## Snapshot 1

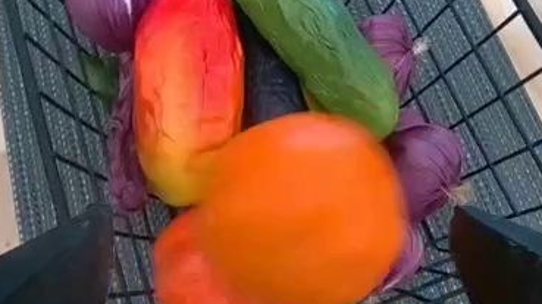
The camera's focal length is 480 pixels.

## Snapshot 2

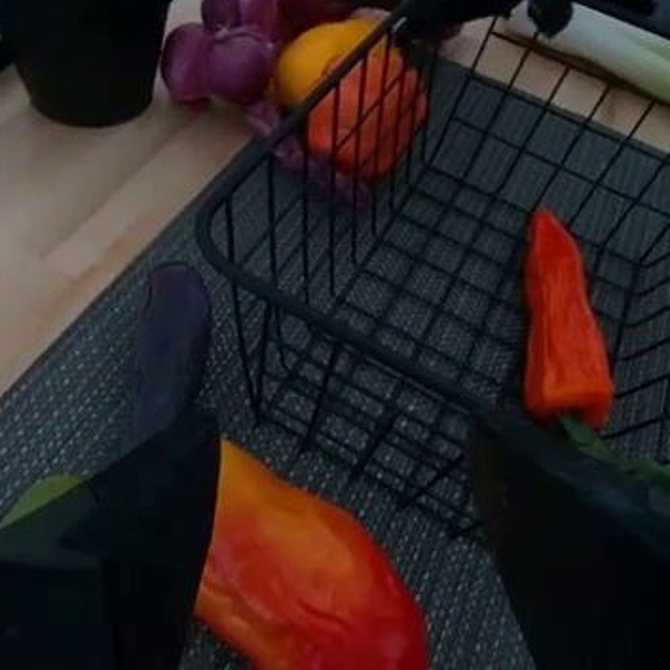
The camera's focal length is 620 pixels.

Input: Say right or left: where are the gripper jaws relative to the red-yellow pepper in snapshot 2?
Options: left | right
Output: left
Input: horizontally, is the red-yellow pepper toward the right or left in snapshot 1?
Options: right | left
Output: left
